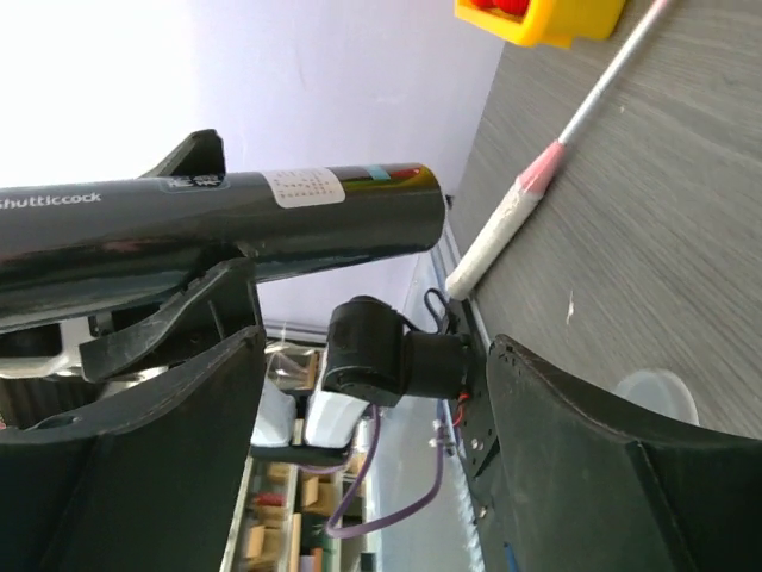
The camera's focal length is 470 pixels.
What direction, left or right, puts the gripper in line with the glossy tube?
Left, that's it.

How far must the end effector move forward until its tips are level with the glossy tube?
Approx. 2.3 inches.

